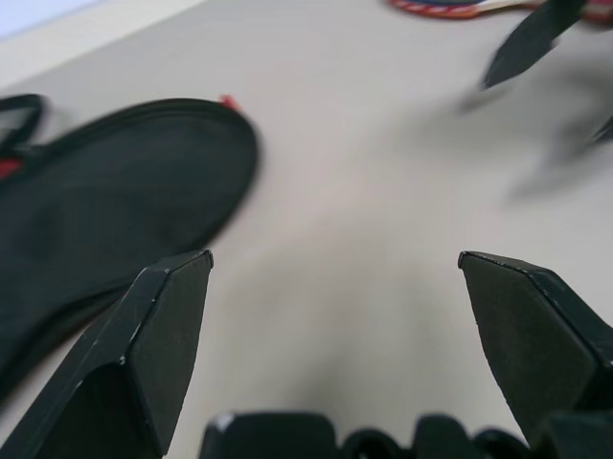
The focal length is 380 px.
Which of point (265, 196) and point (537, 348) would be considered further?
point (265, 196)

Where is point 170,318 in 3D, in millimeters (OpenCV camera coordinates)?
(-25, 16, 71)

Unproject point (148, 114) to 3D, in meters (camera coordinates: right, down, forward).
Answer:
(-0.122, -0.093, 0.296)

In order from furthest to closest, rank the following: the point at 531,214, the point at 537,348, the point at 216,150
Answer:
the point at 216,150
the point at 531,214
the point at 537,348

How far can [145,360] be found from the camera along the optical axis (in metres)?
0.062

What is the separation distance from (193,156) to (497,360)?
0.720 feet

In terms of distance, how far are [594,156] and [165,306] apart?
0.770ft

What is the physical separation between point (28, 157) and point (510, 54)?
0.332 meters

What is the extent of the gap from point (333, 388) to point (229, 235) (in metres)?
0.103

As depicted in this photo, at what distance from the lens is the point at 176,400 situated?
2.88 inches

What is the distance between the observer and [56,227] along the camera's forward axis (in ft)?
0.743

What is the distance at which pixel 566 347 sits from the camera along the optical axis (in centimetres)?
6.3

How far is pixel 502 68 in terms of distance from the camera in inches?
8.39

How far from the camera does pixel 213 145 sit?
25.7 cm

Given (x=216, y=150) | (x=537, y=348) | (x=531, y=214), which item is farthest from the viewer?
(x=216, y=150)

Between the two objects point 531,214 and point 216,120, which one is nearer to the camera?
point 531,214

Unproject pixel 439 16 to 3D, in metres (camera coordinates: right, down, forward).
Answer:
(0.126, -0.202, 0.348)

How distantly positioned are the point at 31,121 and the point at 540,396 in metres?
0.374

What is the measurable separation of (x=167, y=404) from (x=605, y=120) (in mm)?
272

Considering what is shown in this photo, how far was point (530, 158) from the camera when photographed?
210 millimetres

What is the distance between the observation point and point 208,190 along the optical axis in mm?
228

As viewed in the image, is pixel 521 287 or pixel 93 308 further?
pixel 93 308

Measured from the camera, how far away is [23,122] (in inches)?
11.89
